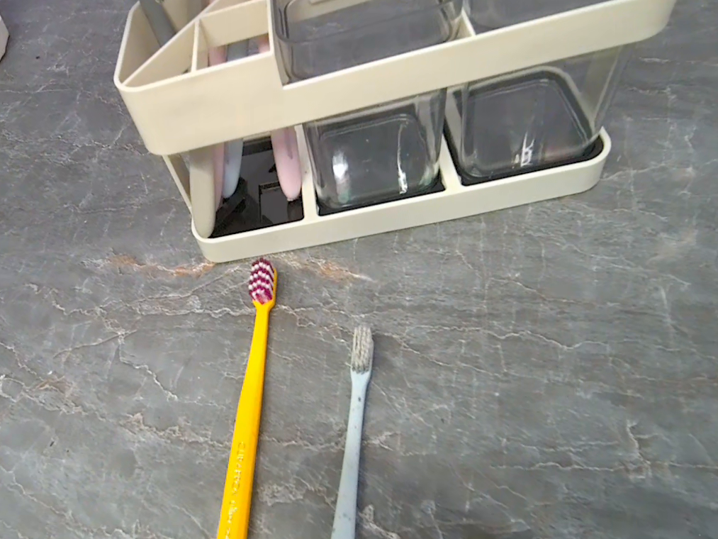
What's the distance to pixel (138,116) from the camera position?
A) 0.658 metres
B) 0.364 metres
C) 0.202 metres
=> C) 0.202 metres
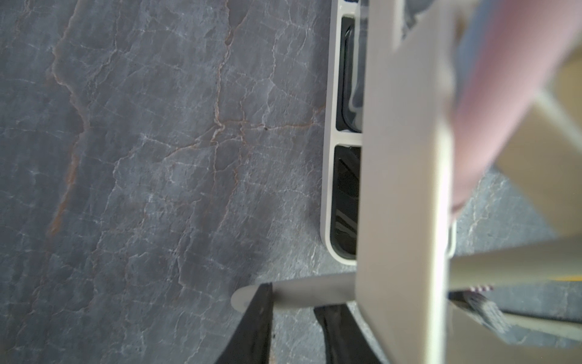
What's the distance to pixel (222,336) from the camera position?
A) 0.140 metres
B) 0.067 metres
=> A) 0.140 metres
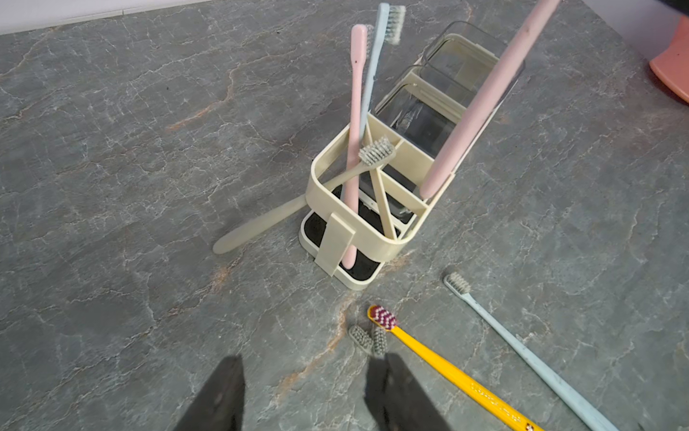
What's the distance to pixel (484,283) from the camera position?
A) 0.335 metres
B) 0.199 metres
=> A) 0.335 metres
